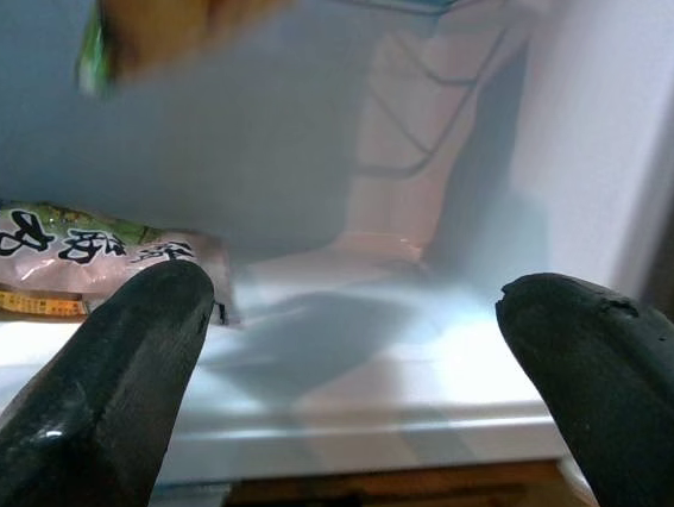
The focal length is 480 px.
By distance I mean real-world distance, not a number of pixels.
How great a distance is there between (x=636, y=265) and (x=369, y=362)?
125mm

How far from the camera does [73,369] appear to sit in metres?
0.061

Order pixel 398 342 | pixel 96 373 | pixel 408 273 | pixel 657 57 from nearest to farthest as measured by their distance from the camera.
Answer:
pixel 96 373, pixel 657 57, pixel 398 342, pixel 408 273

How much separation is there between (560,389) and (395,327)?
0.191m

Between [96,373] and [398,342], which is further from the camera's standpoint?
[398,342]

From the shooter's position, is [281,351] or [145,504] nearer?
[145,504]

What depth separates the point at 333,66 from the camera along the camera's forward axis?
346 millimetres

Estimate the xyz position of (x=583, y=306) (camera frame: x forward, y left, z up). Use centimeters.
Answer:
(7.9, -4.0, -0.8)

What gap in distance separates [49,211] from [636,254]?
287mm

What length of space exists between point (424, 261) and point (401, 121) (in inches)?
4.26

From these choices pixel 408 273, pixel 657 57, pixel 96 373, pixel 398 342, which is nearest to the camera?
pixel 96 373

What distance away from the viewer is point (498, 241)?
0.960 ft

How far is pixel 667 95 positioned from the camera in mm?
190

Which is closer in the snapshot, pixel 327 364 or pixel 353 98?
pixel 327 364

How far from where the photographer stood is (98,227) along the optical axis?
258mm

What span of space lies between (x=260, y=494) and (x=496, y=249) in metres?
0.189

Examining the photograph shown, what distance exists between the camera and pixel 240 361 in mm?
227

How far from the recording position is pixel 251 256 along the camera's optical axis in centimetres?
34.5

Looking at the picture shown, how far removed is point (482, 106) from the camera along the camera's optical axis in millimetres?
314

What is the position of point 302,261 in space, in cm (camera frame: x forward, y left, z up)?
(35.0, 2.5, -0.5)

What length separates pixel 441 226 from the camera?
36.1cm

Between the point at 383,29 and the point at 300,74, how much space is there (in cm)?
6.8

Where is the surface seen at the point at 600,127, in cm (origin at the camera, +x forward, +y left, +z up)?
(22.0, -12.0, 5.7)
